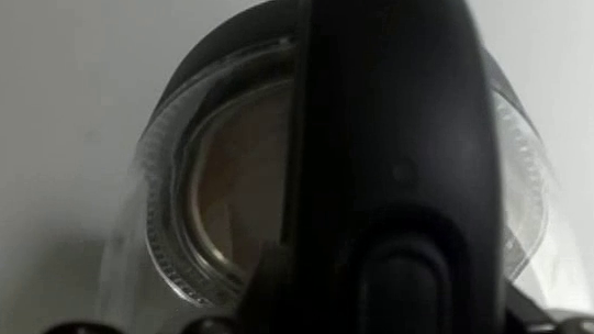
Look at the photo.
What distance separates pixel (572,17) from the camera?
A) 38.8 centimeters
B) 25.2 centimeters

A)

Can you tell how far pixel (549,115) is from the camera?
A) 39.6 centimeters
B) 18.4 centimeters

A)

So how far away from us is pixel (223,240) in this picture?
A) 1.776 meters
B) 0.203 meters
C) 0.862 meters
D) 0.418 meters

B)

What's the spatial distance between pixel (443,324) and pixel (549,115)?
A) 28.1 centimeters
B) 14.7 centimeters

A)

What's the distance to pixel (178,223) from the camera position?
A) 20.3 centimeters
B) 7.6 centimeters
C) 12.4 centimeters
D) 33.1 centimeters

A)

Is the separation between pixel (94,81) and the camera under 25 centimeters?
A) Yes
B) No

B)

